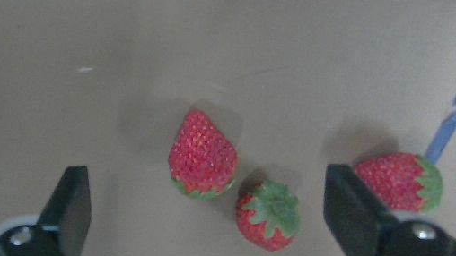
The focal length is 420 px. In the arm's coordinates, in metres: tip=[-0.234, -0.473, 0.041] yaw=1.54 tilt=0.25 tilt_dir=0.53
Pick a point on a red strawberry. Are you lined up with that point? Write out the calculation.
Red strawberry: at (201, 157)
Going straight down, the gripper lands at: (196, 145)
Gap right in the picture ~ 0.001 m
Gap up in the picture ~ -0.004 m
Picture right, in the arm's axes = (cos(yaw), sin(yaw)) = (cos(1.54), sin(1.54)) = (0.031, 1.000)
Picture up, in the arm's axes = (-sin(yaw), cos(yaw)) = (-1.000, 0.031)
Move = gap right * picture right + gap up * picture up = 0.001 * (0.031, 1.000) + (-0.004) * (-1.000, 0.031) = (0.004, 0.001) m
Target = tip + move = (-0.234, -0.473) + (0.004, 0.001) = (-0.230, -0.472) m
Length of the move = sqrt(0.004**2 + 0.001**2) = 0.004 m
Lined up (within 0.02 m)? 0.004 < 0.02, so yes
